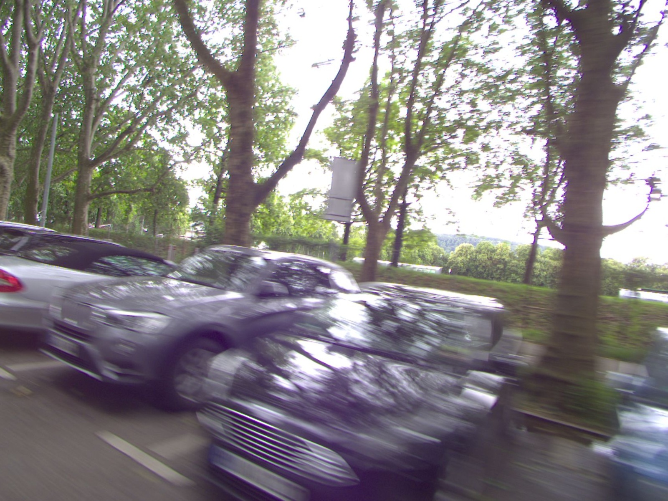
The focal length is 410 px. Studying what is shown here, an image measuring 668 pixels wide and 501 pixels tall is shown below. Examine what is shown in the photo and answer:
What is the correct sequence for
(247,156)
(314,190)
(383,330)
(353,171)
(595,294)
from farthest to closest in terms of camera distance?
1. (314,190)
2. (247,156)
3. (353,171)
4. (595,294)
5. (383,330)

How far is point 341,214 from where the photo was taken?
835 cm

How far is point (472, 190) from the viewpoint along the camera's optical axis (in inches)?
1276

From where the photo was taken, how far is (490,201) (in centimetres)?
2785

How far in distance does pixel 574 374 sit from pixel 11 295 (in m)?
7.28

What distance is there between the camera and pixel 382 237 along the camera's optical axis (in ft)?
51.9

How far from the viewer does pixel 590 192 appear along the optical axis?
6.02m

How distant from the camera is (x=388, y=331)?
445cm

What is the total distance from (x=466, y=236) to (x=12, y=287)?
23.4m

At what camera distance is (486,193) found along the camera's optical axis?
29.8 m

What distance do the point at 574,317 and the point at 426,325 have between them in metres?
2.35

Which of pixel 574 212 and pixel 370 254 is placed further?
pixel 370 254

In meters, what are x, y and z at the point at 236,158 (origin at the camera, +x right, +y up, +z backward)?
(-2.22, 2.00, -9.31)

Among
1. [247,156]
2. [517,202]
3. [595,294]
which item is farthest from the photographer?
[517,202]

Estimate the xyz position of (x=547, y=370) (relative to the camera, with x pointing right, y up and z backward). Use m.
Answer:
(3.09, -1.68, -6.03)

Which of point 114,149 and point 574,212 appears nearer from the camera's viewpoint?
point 574,212

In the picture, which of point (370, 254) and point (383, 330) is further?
point (370, 254)

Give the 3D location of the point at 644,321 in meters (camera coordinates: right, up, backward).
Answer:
(10.88, -2.40, -14.73)

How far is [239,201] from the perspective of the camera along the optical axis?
931cm

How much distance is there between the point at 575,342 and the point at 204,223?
18843 mm

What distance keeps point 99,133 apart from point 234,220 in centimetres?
3194

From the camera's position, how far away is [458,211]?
25497 mm

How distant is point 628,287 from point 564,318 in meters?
8.45
